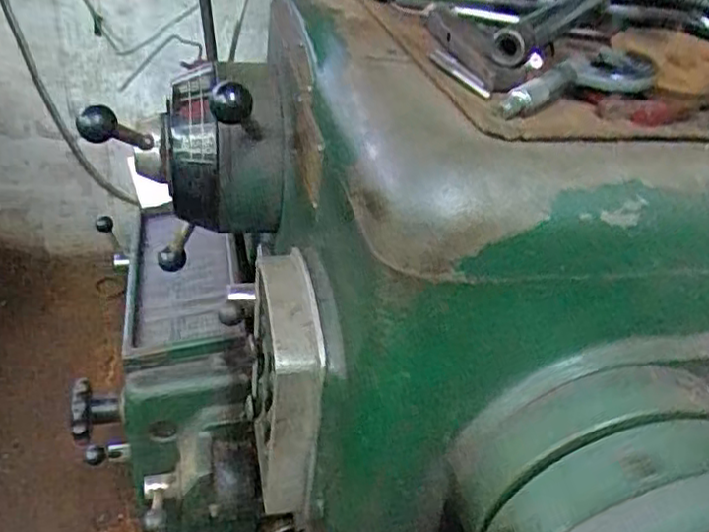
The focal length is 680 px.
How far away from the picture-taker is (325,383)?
1.421 feet

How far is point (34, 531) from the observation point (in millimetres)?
1499

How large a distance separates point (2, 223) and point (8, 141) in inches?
13.06

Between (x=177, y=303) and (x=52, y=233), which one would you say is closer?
(x=177, y=303)

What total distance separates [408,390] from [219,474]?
373 mm

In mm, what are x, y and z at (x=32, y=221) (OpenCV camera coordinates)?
(-942, -131, 1979)

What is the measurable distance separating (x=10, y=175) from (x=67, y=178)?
0.155m

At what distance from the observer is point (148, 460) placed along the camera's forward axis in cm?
73.9

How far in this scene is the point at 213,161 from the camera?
60.3 centimetres

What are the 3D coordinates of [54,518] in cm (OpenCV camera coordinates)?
(-67.2, 56.6, 151.8)

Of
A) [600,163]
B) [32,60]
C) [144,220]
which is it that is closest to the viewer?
[600,163]

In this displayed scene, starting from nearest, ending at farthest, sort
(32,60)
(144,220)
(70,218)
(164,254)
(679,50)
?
(679,50) → (164,254) → (144,220) → (32,60) → (70,218)

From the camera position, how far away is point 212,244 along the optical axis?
0.812 meters

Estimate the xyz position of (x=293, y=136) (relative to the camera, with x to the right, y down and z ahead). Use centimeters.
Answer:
(-5.1, -10.9, 57.0)

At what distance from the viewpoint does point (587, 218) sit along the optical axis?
35.0 centimetres

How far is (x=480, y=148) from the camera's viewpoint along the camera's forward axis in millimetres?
366

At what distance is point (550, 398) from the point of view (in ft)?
1.305

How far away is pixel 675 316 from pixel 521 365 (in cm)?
9.5

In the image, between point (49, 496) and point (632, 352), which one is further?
point (49, 496)

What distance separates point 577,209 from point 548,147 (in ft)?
0.148

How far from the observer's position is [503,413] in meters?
0.407

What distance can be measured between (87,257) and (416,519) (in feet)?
5.945

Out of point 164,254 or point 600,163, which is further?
point 164,254
